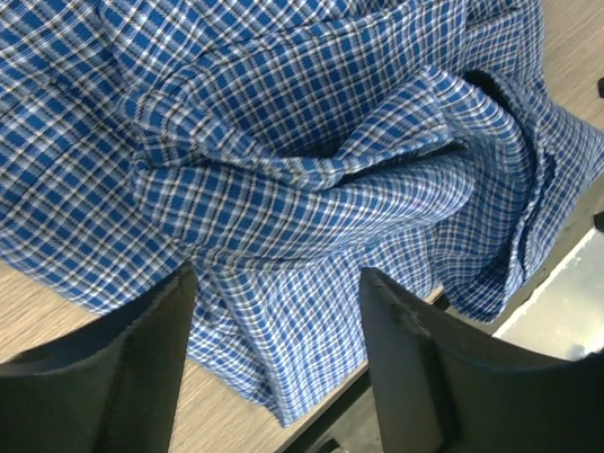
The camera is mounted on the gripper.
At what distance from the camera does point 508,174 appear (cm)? 20.1 cm
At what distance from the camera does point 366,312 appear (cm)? 13.3 cm
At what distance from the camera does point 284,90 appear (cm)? 14.8 cm
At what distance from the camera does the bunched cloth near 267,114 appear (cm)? 15.0 cm
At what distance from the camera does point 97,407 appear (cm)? 6.7 cm
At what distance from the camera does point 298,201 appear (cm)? 14.0 cm
